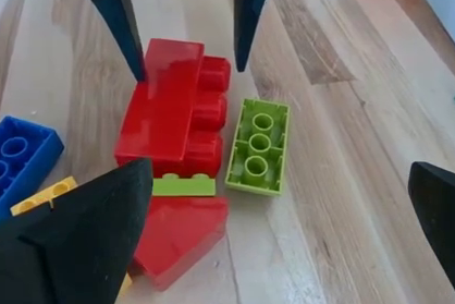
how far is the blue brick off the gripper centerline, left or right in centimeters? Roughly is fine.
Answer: Left by 15 cm
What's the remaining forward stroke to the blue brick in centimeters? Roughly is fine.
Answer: 7 cm
